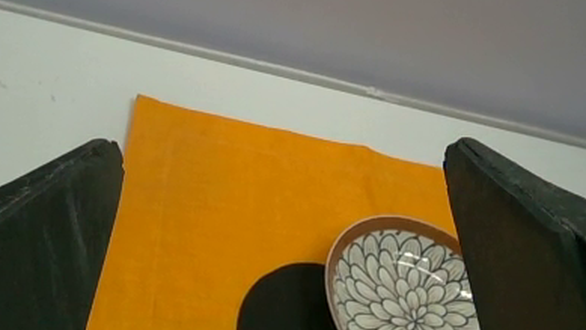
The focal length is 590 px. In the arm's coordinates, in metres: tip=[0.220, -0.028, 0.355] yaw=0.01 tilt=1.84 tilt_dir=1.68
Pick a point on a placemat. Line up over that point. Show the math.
Placemat: pixel (199, 241)
Going straight down, the gripper lands: below the picture
Gap right in the picture ≈ 0.028 m
Gap up in the picture ≈ 0.252 m
Picture right, in the arm's axes = (cos(yaw), sin(yaw)) = (cos(0.01), sin(0.01)) = (1.000, 0.010)
Picture up, in the arm's axes = (-sin(yaw), cos(yaw)) = (-0.010, 1.000)
Move = gap right × picture right + gap up × picture up = 0.028 × (1.000, 0.010) + 0.252 × (-0.010, 1.000) = (0.025, 0.252) m
New position = tip + move = (0.220, -0.028) + (0.025, 0.252) = (0.245, 0.224) m
Distance to move = √(0.025² + 0.252²) = 0.253 m
Lined up to begin with (within 0.02 m)? 0.253 ≥ 0.02, so no
